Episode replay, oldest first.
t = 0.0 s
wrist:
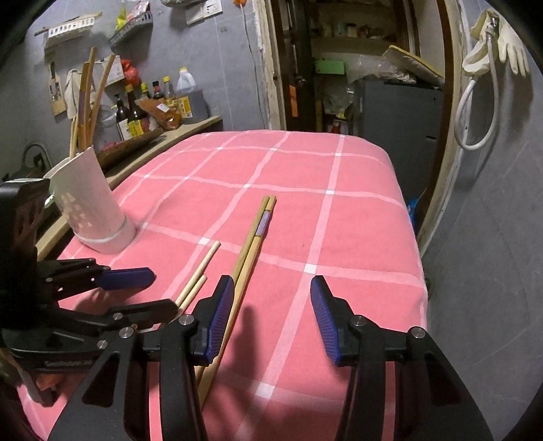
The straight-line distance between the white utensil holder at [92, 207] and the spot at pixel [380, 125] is 113.5 centimetres.
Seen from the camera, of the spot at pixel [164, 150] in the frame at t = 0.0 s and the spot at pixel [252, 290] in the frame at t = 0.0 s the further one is the spot at pixel [164, 150] in the frame at t = 0.0 s.
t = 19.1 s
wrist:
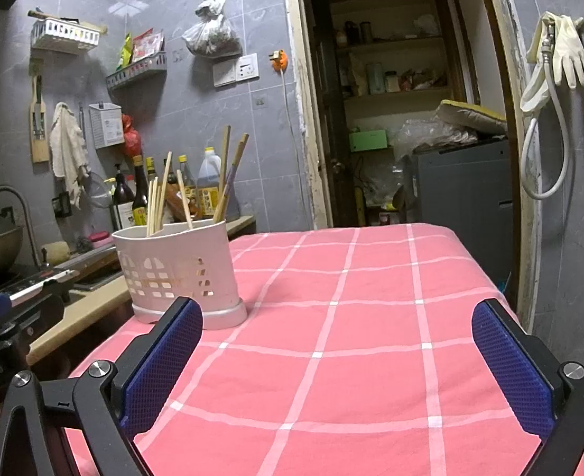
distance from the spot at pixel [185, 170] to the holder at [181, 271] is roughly 86.2 centimetres
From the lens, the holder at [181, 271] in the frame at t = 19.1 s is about 38.2 centimetres away.
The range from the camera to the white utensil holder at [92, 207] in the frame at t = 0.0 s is 17.4 centimetres.
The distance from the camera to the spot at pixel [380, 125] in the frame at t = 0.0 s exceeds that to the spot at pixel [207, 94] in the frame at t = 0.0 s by 14.4 centimetres.
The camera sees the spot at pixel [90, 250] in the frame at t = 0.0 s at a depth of 21.8 centimetres.
